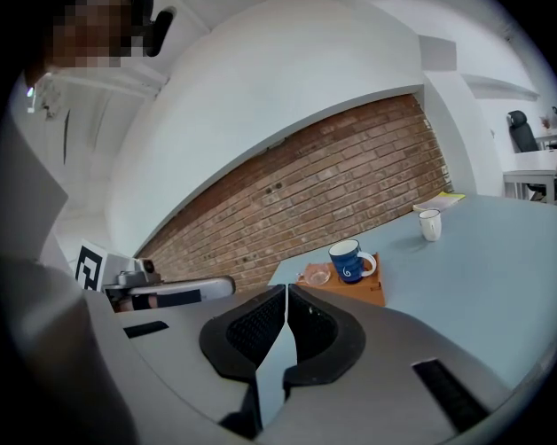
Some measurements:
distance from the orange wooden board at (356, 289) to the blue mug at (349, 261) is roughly 3.0in
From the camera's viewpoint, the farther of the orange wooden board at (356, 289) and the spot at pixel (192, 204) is the spot at pixel (192, 204).
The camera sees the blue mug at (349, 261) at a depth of 10.4in.
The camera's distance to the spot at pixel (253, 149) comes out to 25.8in.
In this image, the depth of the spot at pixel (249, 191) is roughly 32.7in.
